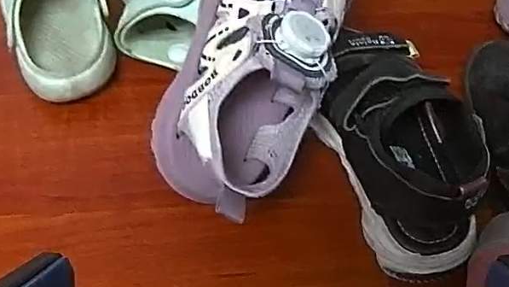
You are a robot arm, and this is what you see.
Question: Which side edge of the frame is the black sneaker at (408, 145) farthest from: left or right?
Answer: left

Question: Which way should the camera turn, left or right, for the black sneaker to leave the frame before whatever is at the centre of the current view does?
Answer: left

